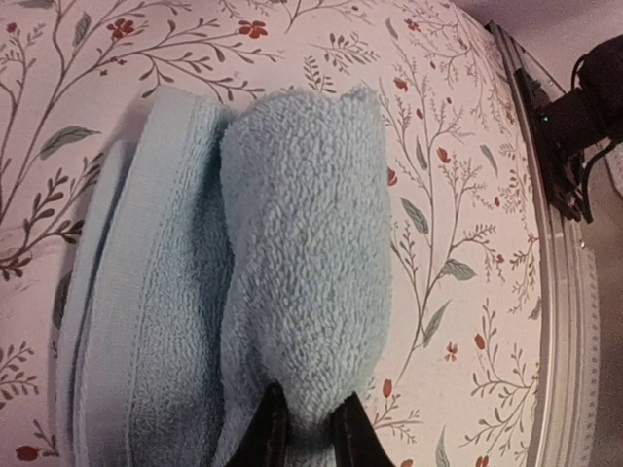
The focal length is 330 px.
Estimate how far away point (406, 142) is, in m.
0.188
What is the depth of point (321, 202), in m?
0.086
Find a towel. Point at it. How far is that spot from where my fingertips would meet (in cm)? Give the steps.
Where the fingertips would meet: at (309, 396), depth ≈ 9.4 cm
Towel: at (306, 318), depth ≈ 7.9 cm
Forward = object depth − fingertip depth = 7.9 − 9.4 = -1.5 cm
Right of the fingertips ≈ -0.1 cm
Down from the fingertips ≈ -3.0 cm
Distance = √(forward² + right² + down²) = √((-1.5)² + (-0.1)² + (-3.0)²) = 3.4 cm
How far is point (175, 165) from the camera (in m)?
0.106
